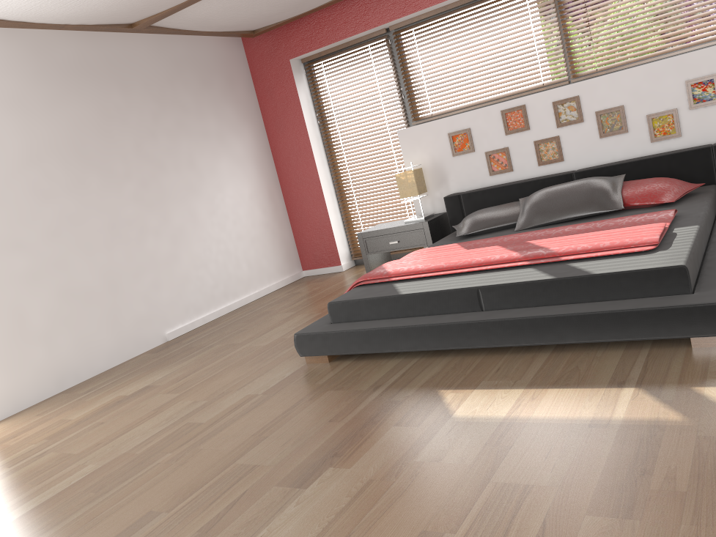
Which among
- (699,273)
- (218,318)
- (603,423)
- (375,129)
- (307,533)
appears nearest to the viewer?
(307,533)

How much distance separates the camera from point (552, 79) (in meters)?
5.24

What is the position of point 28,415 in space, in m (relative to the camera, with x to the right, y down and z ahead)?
(-2.06, 0.92, 4.07)

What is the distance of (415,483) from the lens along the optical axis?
209cm

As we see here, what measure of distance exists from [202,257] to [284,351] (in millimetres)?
1923

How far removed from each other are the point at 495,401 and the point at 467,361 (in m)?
0.52

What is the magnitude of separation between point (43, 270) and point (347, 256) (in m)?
2.98

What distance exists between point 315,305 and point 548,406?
299cm

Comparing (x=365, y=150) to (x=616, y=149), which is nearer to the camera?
(x=616, y=149)

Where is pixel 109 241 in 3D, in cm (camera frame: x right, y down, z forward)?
(-187, -20, 490)

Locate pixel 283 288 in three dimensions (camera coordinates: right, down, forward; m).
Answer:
(-0.73, 0.19, 6.39)

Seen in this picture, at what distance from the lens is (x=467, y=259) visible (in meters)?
3.61

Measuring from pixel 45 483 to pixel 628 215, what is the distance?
3.49m

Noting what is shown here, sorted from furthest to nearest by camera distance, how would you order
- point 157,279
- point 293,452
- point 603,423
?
point 157,279, point 293,452, point 603,423

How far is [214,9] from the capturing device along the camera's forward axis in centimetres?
477

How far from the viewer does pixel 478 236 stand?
4.64 metres

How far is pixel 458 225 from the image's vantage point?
496 cm

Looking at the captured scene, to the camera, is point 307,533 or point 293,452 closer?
point 307,533

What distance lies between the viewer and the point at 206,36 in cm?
600

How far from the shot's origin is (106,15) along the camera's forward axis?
430 centimetres

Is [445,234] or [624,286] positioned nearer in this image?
[624,286]

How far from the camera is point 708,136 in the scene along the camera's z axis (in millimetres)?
4487

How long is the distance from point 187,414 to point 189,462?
2.13 ft
